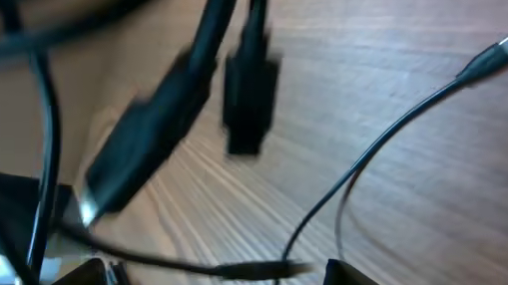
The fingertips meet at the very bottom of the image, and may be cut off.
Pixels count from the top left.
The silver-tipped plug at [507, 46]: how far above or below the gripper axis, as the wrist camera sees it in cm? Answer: Moving 5.6 centimeters up aligns it.
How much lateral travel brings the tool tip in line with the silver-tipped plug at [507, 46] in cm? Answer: 13.8 centimeters right, approximately.
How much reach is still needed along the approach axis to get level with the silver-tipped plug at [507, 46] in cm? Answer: 9.1 centimeters forward.
